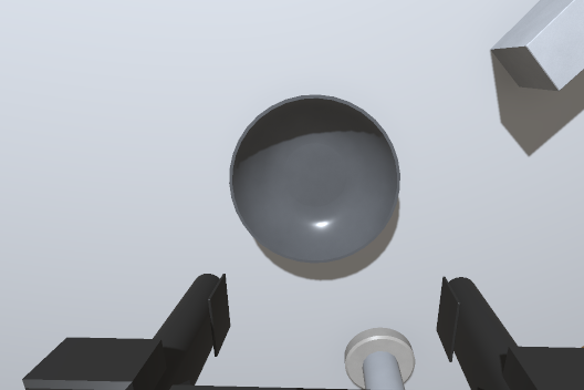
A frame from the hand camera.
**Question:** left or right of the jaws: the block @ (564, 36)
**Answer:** Right.

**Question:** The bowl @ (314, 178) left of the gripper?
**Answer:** Yep.

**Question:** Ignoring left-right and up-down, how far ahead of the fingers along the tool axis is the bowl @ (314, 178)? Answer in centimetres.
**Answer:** 32.6 cm.

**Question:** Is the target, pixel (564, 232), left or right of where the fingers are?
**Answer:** Right.

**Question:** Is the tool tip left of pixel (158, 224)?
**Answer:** Nope.

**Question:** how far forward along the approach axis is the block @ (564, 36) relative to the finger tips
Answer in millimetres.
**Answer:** 256 mm.

